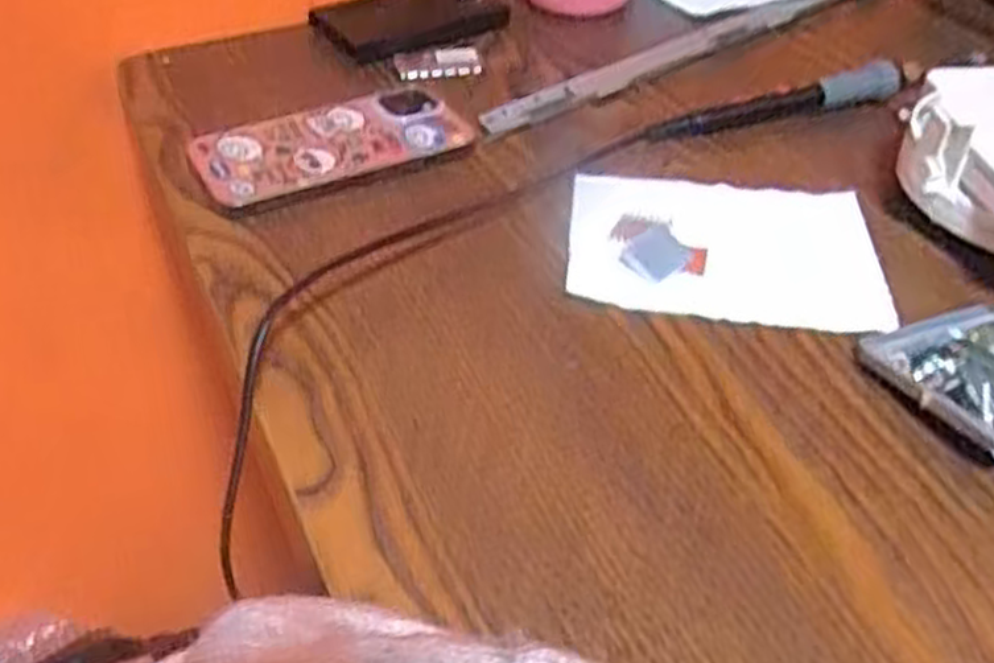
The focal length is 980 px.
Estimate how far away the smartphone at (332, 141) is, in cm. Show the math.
Opposite edges: (197, 177), (458, 114)
True size across the line of sight ≈ 13.9 cm
Size in pixels = √((458 - 197)² + (177 - 114)²) = 268 px
Distance from the camera = focal length · true size / size in pixels = 980 · 13.9 / 268 = 50.8 cm
